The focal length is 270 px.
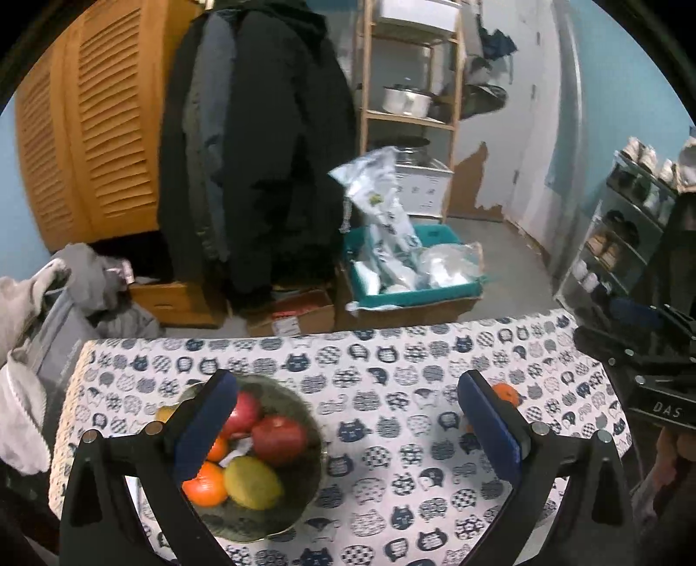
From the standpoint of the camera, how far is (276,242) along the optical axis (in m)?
0.643

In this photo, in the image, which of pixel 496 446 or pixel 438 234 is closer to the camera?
pixel 496 446

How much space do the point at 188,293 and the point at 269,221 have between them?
1.404 feet

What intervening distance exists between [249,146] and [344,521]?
62.3 cm

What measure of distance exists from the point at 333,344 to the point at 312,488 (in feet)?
0.748

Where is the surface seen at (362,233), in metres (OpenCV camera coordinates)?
(0.044, -0.168, 0.728)

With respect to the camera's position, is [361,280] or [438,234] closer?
[361,280]

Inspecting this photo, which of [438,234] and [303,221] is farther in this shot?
[438,234]

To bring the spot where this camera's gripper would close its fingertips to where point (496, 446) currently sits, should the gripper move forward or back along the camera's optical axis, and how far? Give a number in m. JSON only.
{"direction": "back", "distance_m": 0.061}

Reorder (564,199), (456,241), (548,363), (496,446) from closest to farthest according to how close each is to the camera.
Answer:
(496,446), (548,363), (456,241), (564,199)

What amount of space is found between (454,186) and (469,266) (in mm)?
1211

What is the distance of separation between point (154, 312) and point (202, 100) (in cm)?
75.0

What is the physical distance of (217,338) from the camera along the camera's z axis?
34.32 inches

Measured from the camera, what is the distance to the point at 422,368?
1.386 ft

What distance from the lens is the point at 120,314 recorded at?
648 mm

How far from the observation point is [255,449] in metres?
0.269

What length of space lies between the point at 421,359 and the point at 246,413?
0.290m

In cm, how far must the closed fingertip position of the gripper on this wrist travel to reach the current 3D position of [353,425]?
24.8

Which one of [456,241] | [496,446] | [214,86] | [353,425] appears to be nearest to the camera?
[496,446]

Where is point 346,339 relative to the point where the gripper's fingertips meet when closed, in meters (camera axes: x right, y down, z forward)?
(0.000, 0.040, 0.304)

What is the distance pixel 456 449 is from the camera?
322mm

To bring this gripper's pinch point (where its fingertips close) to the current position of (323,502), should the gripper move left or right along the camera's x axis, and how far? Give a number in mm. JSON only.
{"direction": "left", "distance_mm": 28}

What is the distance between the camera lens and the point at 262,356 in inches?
16.41

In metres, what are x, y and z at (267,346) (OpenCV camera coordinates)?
(-0.132, 0.088, 0.427)

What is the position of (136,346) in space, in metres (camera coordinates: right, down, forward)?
(-0.402, 0.101, 0.389)

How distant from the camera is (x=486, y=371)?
425 mm

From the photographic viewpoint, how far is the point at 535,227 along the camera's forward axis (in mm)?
1498
